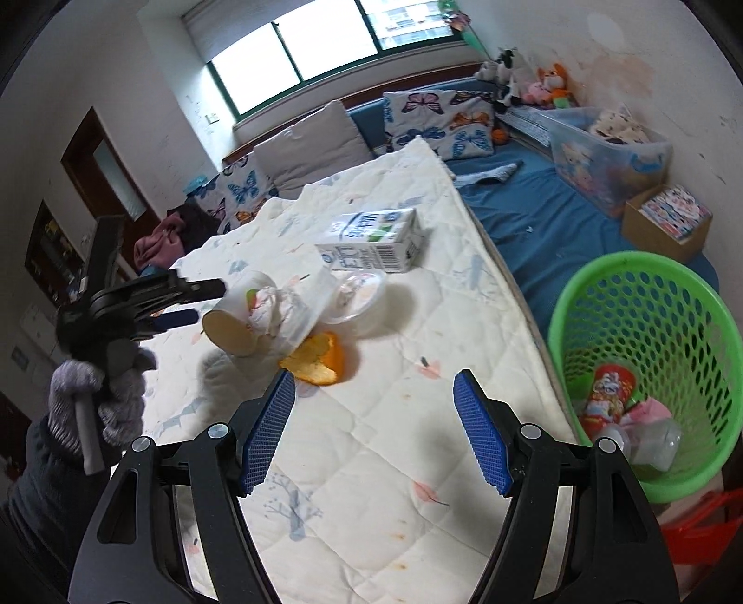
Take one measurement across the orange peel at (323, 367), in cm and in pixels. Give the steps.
Physical size: about 4.6 cm
Edges: (302, 343), (337, 383)
Apparent size = sqrt((337 - 302)^2 + (383 - 343)^2) = 53 px
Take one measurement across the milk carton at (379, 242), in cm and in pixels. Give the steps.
Physical size: about 12.1 cm
Edges: (317, 247), (422, 239)
Apparent size = sqrt((422 - 317)^2 + (247 - 239)^2) = 105 px
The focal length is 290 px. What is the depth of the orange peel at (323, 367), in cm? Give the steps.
Depth = focal length * physical size / apparent size = 290 * 4.6 / 53 = 25.2 cm
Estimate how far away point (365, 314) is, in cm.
23.5
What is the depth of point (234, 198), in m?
1.55
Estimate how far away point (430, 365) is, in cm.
21.5
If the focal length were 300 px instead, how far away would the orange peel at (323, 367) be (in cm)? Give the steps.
Depth = focal length * physical size / apparent size = 300 * 4.6 / 53 = 26.0 cm
